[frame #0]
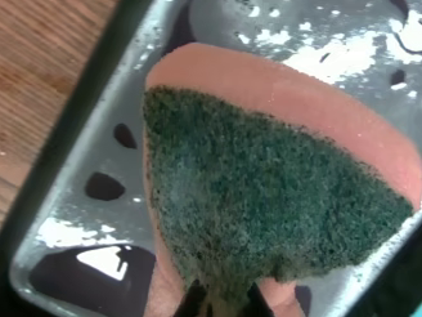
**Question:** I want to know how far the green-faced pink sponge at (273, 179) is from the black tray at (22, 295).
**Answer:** 192 millimetres

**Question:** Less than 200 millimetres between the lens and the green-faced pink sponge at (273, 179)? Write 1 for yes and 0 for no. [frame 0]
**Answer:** 1

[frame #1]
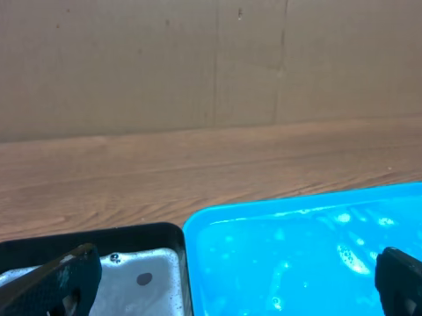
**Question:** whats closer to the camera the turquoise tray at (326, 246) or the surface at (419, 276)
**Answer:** the surface at (419, 276)

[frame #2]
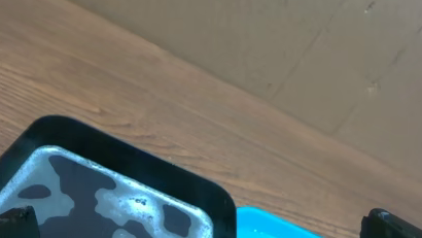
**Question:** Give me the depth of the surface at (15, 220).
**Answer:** 83 millimetres

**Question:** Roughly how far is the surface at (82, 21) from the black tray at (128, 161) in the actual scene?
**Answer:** 334 millimetres

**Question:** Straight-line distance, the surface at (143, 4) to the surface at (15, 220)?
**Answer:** 553 millimetres

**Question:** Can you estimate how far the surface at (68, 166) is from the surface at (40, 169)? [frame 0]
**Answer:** 21 millimetres

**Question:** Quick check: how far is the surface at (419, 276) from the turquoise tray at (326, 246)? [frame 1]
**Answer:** 275 millimetres

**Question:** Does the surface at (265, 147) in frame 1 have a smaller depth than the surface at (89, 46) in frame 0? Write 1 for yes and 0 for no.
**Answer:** 0

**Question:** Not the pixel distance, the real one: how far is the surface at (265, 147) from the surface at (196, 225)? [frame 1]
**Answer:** 259 millimetres

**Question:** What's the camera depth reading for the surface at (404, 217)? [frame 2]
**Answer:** 549 millimetres

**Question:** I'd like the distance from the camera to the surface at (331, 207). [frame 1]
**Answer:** 381 millimetres

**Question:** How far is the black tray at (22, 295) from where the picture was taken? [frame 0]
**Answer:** 231 millimetres

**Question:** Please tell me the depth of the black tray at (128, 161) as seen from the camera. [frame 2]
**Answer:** 301 millimetres

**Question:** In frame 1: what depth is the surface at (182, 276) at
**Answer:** 284 millimetres

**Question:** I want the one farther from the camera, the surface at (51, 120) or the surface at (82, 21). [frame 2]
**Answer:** the surface at (82, 21)

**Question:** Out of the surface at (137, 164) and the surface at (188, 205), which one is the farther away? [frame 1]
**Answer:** the surface at (137, 164)

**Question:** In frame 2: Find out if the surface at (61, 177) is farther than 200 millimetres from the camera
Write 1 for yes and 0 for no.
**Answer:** 1

